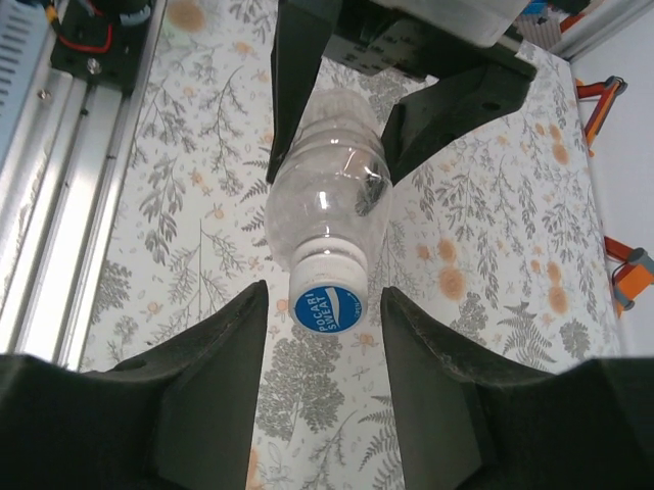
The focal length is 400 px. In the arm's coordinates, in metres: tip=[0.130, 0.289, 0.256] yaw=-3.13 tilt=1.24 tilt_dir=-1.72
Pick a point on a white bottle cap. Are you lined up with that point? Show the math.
White bottle cap: at (327, 299)
Spot straight below the gripper: (324, 294)
Gap right in the image ≈ 0.000 m
Gap up in the image ≈ -0.003 m
Image right, in the arm's axes = (cos(yaw), sin(yaw)) = (cos(-3.13), sin(-3.13)) = (-1.000, -0.012)
Image up, in the arm's axes = (-sin(yaw), cos(yaw)) = (0.012, -1.000)
Move = gap right * image right + gap up * image up = 0.000 * (-1.000, -0.012) + (-0.003) * (0.012, -1.000) = (0.000, 0.003) m
Target = tip + move = (0.130, 0.289) + (0.000, 0.003) = (0.130, 0.292) m
Distance to move = sqrt(0.000^2 + 0.003^2) = 0.003 m
Lined up (within 0.02 m)? 0.003 < 0.02, so yes
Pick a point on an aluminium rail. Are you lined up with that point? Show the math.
Aluminium rail: at (61, 174)
Spot straight below the gripper: (324, 294)
Gap right in the image ≈ -0.140 m
Gap up in the image ≈ 0.141 m
Image right, in the arm's axes = (cos(yaw), sin(yaw)) = (cos(-3.13), sin(-3.13)) = (-1.000, -0.012)
Image up, in the arm's axes = (-sin(yaw), cos(yaw)) = (0.012, -1.000)
Move = gap right * image right + gap up * image up = -0.140 * (-1.000, -0.012) + 0.141 * (0.012, -1.000) = (0.142, -0.139) m
Target = tip + move = (0.130, 0.289) + (0.142, -0.139) = (0.272, 0.150) m
Distance to move = sqrt(0.142^2 + (-0.139)^2) = 0.199 m
Lined up (within 0.02 m)? 0.199 >= 0.02, so no
